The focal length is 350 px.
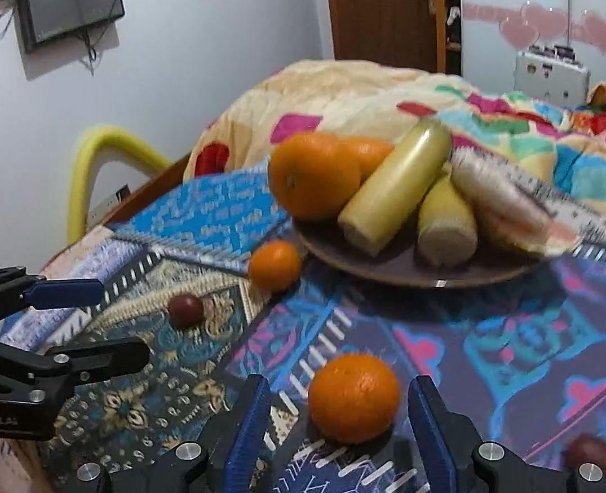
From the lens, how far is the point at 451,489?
2.29 inches

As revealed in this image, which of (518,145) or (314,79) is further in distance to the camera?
(314,79)

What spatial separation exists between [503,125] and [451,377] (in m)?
0.602

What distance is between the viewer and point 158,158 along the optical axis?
1368 mm

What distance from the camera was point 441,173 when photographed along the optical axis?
22.9 cm

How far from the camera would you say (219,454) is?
0.227 ft

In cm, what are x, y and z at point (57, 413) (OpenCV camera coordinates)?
(-9.3, 5.6, 9.4)

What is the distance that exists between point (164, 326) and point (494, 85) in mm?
2045

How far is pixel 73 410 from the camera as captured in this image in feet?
0.502

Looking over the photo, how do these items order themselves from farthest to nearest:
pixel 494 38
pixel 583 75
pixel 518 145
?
pixel 494 38, pixel 583 75, pixel 518 145

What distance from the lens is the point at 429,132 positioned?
0.751ft

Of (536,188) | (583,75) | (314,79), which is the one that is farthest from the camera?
(583,75)

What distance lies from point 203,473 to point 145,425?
10.1cm

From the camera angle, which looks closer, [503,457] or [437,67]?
[503,457]

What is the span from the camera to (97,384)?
0.169 meters

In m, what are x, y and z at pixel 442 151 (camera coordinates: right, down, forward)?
(0.094, -0.069, 0.223)

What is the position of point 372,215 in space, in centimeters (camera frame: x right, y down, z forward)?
(4.1, -1.9, 20.3)

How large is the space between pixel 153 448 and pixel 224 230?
7.61 inches

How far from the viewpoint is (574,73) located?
1.060m

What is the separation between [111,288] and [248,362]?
15.5 centimetres

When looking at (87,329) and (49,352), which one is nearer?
(49,352)

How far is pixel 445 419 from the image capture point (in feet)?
0.269

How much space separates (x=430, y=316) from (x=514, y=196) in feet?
0.279
